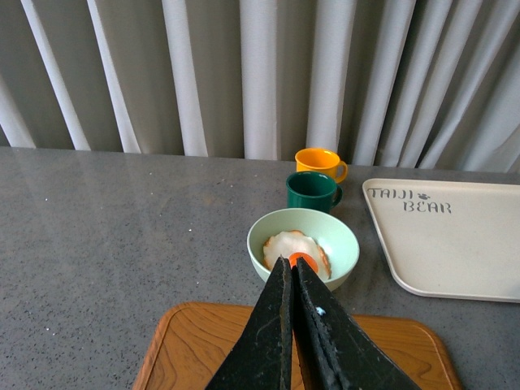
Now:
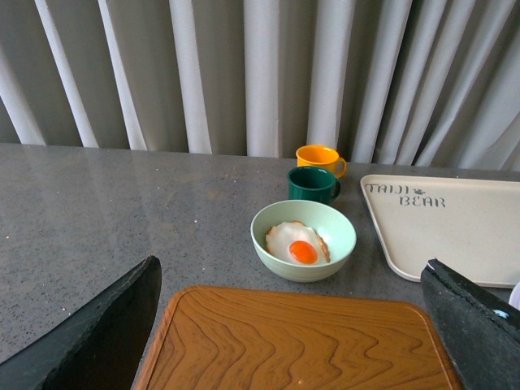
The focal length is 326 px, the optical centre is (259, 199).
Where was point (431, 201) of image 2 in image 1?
[437, 207]
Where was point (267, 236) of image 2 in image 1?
[265, 248]
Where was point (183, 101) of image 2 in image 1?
[177, 103]
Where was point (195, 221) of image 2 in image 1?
[189, 230]
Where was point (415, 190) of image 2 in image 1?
[419, 195]
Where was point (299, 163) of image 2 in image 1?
[298, 168]
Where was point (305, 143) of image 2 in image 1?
[304, 145]
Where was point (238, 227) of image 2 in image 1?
[234, 236]
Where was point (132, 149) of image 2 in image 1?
[126, 152]
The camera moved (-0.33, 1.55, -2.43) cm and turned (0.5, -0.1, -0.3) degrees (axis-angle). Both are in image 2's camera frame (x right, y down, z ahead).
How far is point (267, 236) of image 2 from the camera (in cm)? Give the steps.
In image 1: (265, 248)
Lens distortion: small
Corrected for the turn = (265, 248) rotated by (-0.5, 0.1, 0.3) degrees = (265, 251)
Parallax in y = 251 − 236 = 15 px
Pixels from centre = 251 − 199 = 52 px
Depth = (focal length × move down − pixels from centre × move ahead) / parallax = (326 × 1.55 − 52 × (-2.43)) / 15 = (505.3 − (-126.36)) / 15 = 631.66 / 15 = 42.1 cm
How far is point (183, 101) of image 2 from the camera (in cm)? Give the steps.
In image 1: (177, 103)
Lens distortion: small
Corrected for the turn = (177, 103) rotated by (-0.5, 0.1, 0.3) degrees = (178, 106)
Parallax in x = 178 − 183 = -5 px, too small to triangulate
Depth ≈ 66.2 cm
